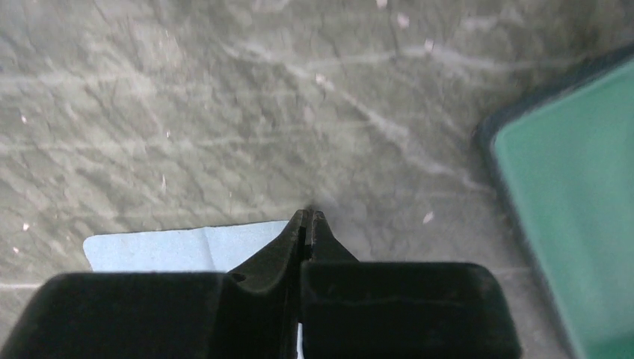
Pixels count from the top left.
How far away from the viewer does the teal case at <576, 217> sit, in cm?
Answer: 14.6 centimeters.
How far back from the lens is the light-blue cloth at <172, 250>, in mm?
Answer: 164 millimeters.
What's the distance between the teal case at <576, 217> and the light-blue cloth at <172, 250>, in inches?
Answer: 7.6 inches.
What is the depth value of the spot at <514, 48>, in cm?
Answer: 12.0 centimeters.
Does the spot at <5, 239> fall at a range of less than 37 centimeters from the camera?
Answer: Yes.
